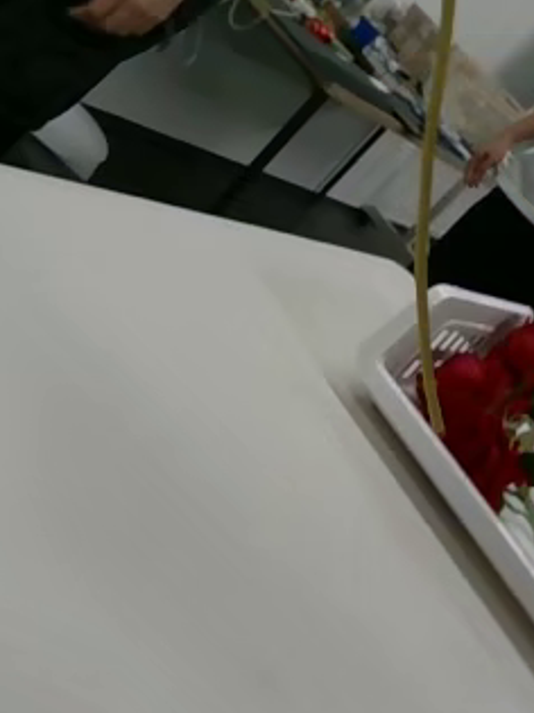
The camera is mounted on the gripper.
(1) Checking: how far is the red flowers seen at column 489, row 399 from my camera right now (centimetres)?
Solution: 79.0
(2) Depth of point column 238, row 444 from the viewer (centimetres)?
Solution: 59.4
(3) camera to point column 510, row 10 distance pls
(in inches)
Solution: 128.1
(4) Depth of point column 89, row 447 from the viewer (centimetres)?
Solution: 49.0
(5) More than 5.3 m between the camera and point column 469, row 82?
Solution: No
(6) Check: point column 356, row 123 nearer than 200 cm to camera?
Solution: No
